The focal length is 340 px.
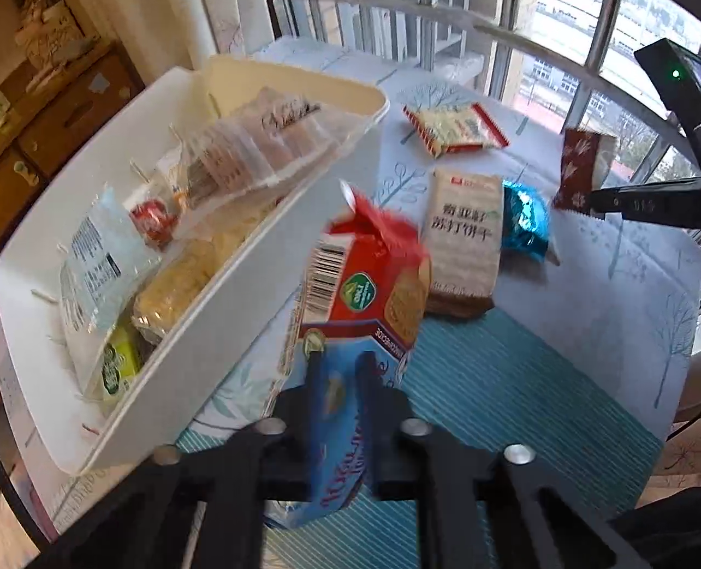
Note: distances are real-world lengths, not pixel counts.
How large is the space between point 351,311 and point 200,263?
14.4cm

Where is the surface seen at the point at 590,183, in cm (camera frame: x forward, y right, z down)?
(22.1, 20.4, -8.3)

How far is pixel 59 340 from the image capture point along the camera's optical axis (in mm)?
218

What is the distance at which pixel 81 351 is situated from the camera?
193mm

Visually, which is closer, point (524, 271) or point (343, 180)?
point (343, 180)

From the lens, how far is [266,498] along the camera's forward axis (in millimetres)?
61

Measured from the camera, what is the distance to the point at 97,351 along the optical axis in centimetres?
19.4

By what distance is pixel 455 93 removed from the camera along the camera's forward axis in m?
0.321

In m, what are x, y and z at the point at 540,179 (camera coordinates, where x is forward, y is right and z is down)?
(0.262, 0.175, -0.094)

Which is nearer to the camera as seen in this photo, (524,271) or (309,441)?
(309,441)

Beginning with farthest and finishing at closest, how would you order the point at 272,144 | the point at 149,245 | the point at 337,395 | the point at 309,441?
the point at 149,245
the point at 272,144
the point at 337,395
the point at 309,441

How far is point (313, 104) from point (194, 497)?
0.550 ft

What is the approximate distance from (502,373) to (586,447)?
89 mm

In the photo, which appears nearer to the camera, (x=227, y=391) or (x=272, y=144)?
(x=272, y=144)

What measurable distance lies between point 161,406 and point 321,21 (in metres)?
0.631

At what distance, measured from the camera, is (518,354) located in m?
0.204

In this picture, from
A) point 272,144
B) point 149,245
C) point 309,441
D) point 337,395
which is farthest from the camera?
point 149,245

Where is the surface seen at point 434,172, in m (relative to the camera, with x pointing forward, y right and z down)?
(0.261, 0.070, -0.092)

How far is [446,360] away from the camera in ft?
0.684

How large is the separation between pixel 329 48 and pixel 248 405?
455 millimetres

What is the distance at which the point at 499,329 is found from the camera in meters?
0.213

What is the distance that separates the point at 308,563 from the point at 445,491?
17.7 centimetres

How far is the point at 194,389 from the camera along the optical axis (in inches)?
7.19
